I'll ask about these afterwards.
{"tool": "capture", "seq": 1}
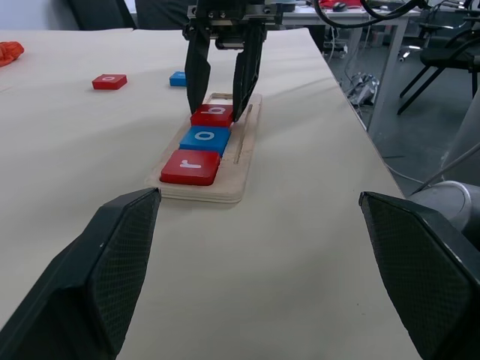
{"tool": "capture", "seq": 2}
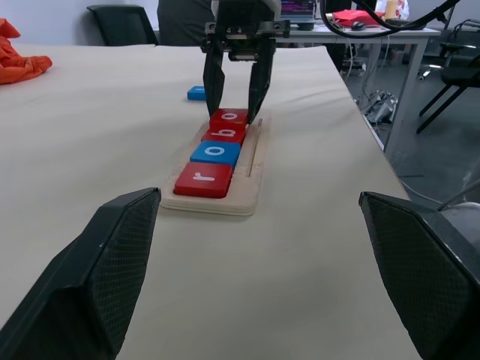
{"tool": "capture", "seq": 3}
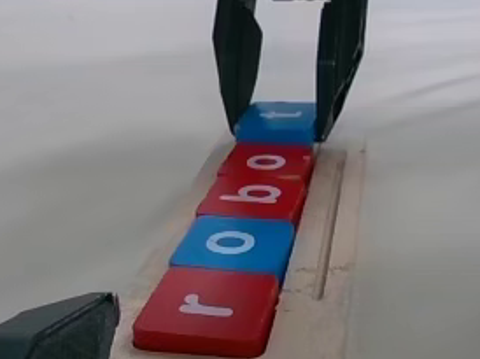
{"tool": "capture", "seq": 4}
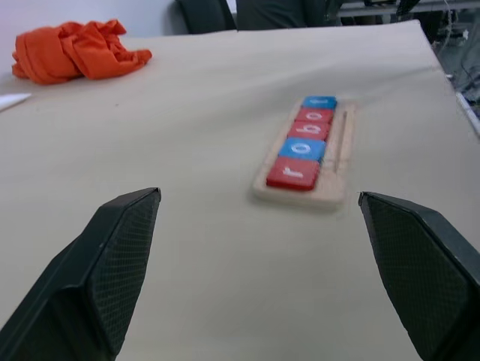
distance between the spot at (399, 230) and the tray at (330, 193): 10.9 centimeters
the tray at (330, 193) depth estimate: 18.7 centimeters
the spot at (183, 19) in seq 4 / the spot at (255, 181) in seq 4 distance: 96.4 centimeters
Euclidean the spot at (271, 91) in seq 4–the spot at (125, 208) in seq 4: 30.6 centimeters
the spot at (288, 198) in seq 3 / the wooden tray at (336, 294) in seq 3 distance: 5.4 centimeters
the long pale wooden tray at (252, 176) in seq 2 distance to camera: 18.8 centimeters
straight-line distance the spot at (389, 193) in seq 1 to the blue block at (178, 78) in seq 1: 25.1 centimeters
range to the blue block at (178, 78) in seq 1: 32.8 centimeters
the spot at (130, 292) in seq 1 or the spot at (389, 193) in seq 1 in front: the spot at (130, 292) in seq 1
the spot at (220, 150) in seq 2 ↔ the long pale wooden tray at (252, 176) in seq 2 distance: 3.7 centimeters
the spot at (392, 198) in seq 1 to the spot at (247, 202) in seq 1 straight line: 9.1 centimeters
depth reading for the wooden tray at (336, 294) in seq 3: 18.1 centimeters
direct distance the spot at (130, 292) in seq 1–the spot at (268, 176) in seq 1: 12.9 centimeters
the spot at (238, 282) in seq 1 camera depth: 12.4 centimeters
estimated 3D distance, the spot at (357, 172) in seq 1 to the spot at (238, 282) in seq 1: 11.5 centimeters
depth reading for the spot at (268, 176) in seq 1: 19.0 centimeters
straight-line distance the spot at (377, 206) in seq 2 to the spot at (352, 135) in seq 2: 18.6 centimeters
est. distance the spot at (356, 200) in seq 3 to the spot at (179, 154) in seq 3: 8.5 centimeters
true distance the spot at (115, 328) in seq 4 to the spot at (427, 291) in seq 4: 7.2 centimeters
